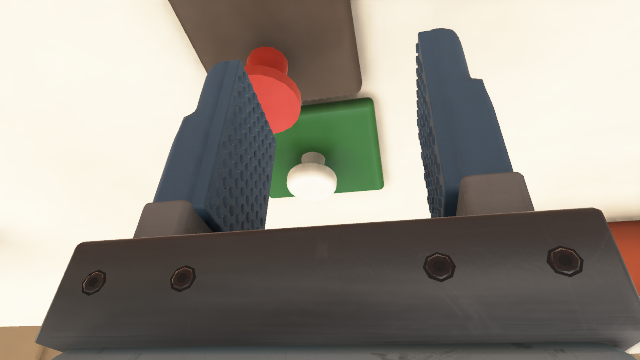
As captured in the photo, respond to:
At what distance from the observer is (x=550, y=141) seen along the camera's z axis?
273mm

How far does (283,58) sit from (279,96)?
0.029m

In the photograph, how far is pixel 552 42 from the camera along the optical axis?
8.34 inches

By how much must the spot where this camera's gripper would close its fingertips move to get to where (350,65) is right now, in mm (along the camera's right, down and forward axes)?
(11, -33, 84)

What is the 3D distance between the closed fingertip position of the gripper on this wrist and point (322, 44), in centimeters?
8.5

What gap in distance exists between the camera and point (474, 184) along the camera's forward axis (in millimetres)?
75

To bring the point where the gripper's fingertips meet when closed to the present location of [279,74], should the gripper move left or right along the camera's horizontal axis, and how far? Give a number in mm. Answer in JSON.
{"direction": "left", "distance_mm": 22}

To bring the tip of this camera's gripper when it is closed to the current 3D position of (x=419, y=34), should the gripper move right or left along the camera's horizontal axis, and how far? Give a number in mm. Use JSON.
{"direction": "right", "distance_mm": 21}

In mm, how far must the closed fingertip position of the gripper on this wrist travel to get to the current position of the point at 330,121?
127

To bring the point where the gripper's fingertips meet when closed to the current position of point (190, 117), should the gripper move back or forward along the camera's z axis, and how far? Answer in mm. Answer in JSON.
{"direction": "back", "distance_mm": 22}

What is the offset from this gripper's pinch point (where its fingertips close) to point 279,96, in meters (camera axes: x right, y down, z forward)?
(-0.023, -0.008, 0.043)

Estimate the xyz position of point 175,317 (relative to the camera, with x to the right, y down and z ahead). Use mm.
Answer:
(-24, 23, 66)

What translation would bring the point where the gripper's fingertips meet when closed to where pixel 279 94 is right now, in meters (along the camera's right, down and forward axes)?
(-0.023, -0.009, 0.042)

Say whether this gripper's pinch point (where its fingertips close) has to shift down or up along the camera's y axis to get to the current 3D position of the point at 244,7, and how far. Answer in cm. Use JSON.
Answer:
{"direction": "up", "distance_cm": 5.3}

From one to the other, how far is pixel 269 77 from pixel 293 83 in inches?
0.49

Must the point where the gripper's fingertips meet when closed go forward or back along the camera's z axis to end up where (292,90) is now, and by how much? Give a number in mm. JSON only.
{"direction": "forward", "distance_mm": 42}

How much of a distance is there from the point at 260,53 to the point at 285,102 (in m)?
0.030

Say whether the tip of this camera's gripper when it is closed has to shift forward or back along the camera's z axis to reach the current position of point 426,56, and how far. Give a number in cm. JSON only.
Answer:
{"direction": "back", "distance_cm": 2.7}

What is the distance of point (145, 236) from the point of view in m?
0.084

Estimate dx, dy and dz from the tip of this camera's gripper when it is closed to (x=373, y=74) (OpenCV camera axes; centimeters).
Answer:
(2.6, -3.4, 10.5)
